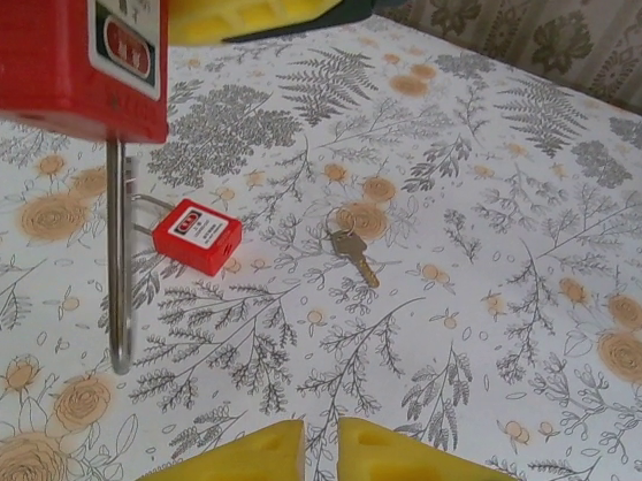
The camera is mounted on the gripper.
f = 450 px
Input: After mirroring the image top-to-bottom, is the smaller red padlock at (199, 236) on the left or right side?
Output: left
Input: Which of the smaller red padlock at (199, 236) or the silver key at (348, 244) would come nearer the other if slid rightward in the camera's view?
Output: the smaller red padlock
